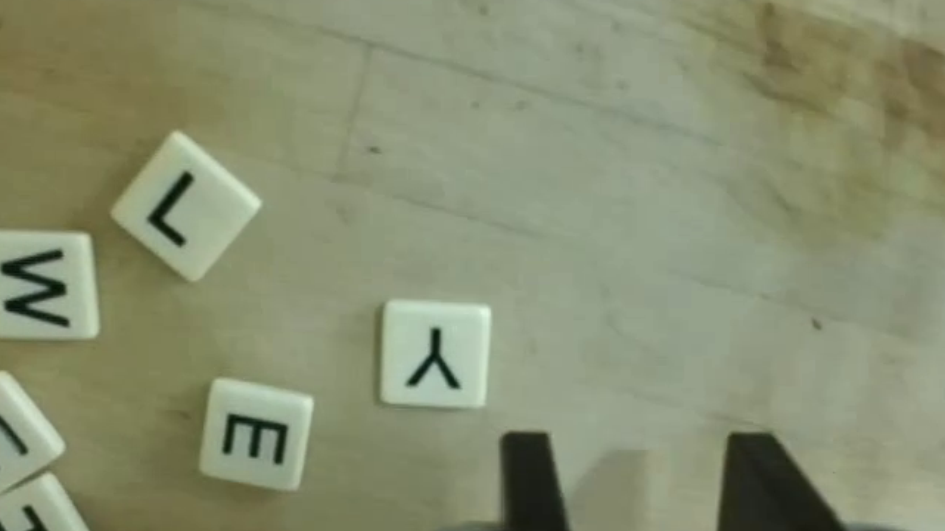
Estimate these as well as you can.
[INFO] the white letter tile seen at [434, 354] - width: 2 cm
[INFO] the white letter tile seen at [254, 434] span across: 2 cm
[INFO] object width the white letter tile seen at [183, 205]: 2 cm
